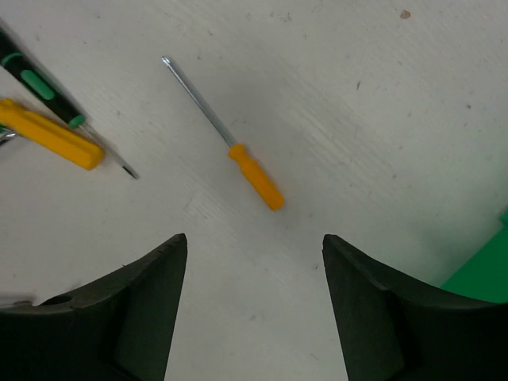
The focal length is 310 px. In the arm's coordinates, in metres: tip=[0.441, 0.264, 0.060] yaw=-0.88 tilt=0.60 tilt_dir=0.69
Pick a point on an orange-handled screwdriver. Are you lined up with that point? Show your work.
Orange-handled screwdriver: pixel (251, 170)
Going straight down, the gripper lands at: (254, 202)
Gap right in the picture ≈ -0.002 m
Gap up in the picture ≈ 0.023 m
Picture right, in the arm's axes = (cos(yaw), sin(yaw)) = (cos(-0.88), sin(-0.88)) = (0.637, -0.771)
Picture up, in the arm's axes = (-sin(yaw), cos(yaw)) = (0.771, 0.637)
Move = gap right * picture right + gap up * picture up = -0.002 * (0.637, -0.771) + 0.023 * (0.771, 0.637) = (0.016, 0.016) m
New position = tip + move = (0.441, 0.264) + (0.016, 0.016) = (0.457, 0.280) m
Distance to move = sqrt(0.016^2 + 0.016^2) = 0.023 m
Lined up (within 0.02 m)? 0.023 >= 0.02, so no
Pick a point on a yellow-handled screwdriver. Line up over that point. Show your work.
Yellow-handled screwdriver: pixel (32, 126)
Going straight down, the gripper lands at: (254, 202)
Gap right in the picture ≈ -0.135 m
Gap up in the picture ≈ 0.053 m
Picture right, in the arm's axes = (cos(yaw), sin(yaw)) = (cos(-0.88), sin(-0.88)) = (0.637, -0.771)
Picture up, in the arm's axes = (-sin(yaw), cos(yaw)) = (0.771, 0.637)
Move = gap right * picture right + gap up * picture up = -0.135 * (0.637, -0.771) + 0.053 * (0.771, 0.637) = (-0.045, 0.138) m
New position = tip + move = (0.441, 0.264) + (-0.045, 0.138) = (0.396, 0.402) m
Distance to move = sqrt((-0.045)^2 + 0.138^2) = 0.145 m
Lined up already (within 0.02 m)? 0.145 >= 0.02, so no
